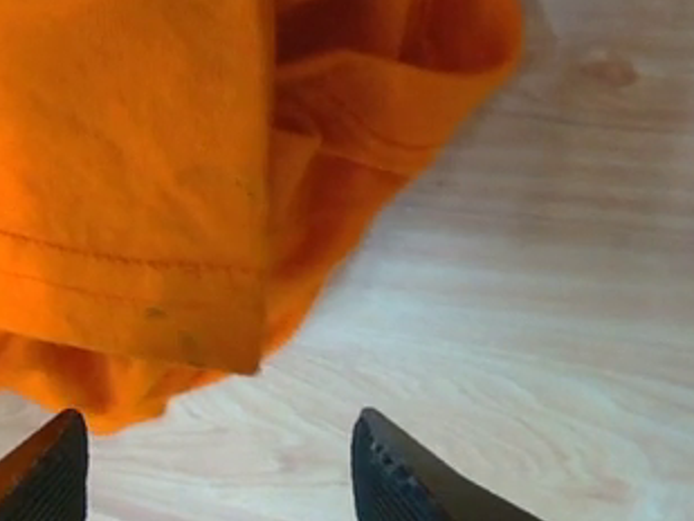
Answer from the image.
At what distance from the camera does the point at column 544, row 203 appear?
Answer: The depth is 6.9 inches.
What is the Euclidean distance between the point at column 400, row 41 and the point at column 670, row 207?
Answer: ~2.4 inches
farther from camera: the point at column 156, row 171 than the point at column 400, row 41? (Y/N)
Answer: N
